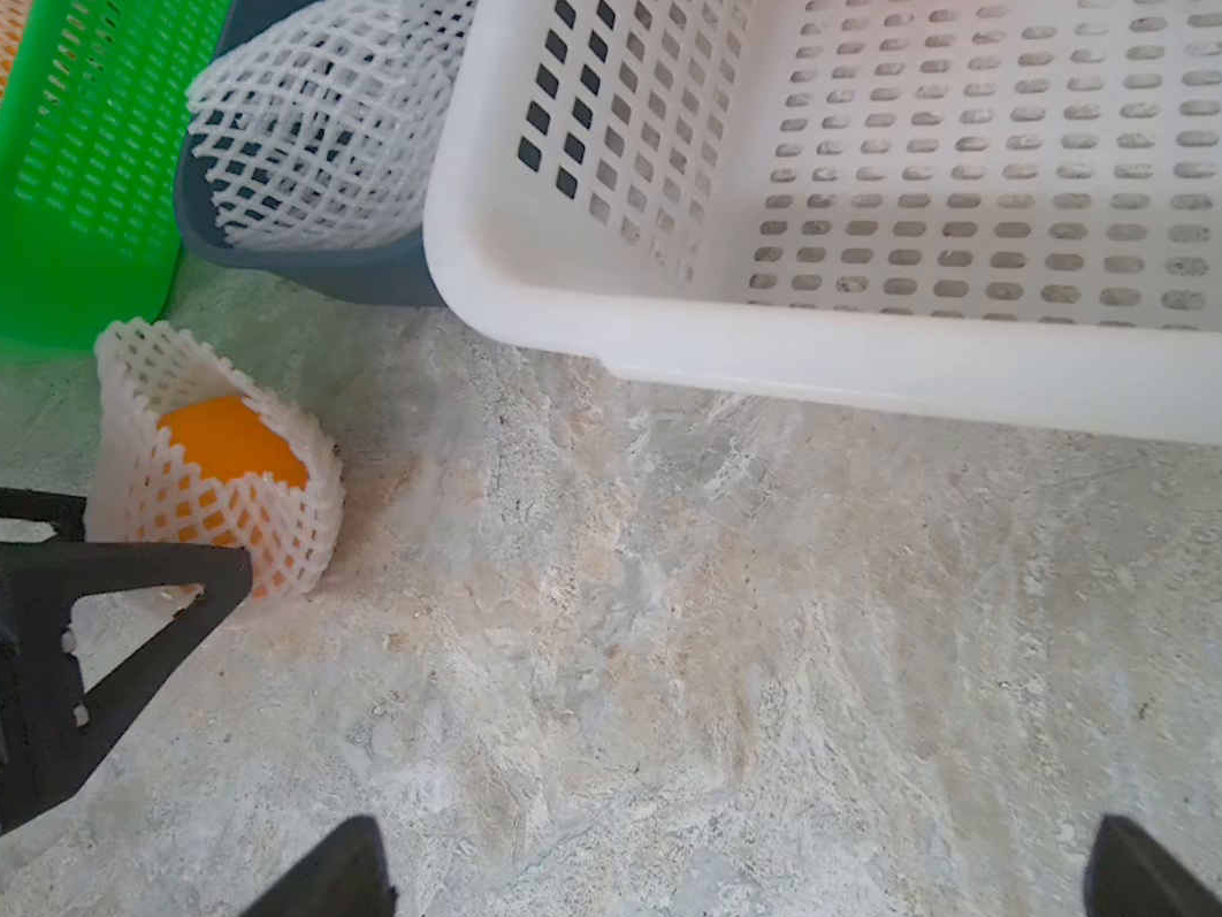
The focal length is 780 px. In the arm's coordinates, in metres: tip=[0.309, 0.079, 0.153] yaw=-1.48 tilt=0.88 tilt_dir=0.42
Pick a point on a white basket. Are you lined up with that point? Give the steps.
White basket: pixel (971, 383)
Where the gripper would land, going straight down: (909, 776)
Gap right in the image ≈ 0.031 m
Gap up in the image ≈ 0.067 m
Image right, in the arm's axes = (cos(yaw), sin(yaw)) = (cos(-1.48), sin(-1.48)) = (0.091, -0.996)
Image up, in the arm's axes = (-sin(yaw), cos(yaw)) = (0.996, 0.091)
Move = gap right × image right + gap up × image up = 0.031 × (0.091, -0.996) + 0.067 × (0.996, 0.091) = (0.070, -0.025) m
Goal = tip + move = (0.309, 0.079) + (0.070, -0.025) = (0.379, 0.054) m
Length of the move = √(0.070² + (-0.025)²) = 0.074 m
Lined up (within 0.02 m)? 0.074 ≥ 0.02, so no
